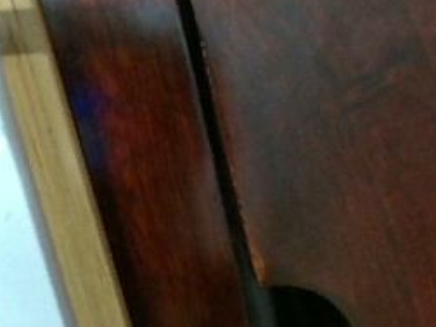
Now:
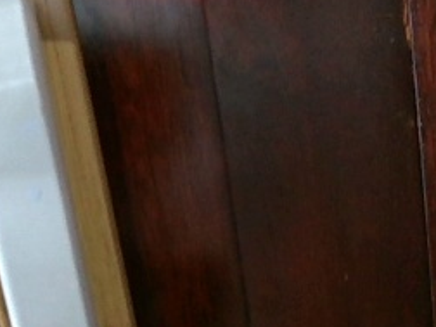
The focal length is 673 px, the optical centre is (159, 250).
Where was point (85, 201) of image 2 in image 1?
moved
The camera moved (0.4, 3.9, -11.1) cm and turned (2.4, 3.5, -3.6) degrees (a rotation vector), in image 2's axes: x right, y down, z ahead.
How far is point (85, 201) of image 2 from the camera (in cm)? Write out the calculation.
Same point in image 1: it moved, so can't triangulate
Estimated depth ≈ 12.7 cm
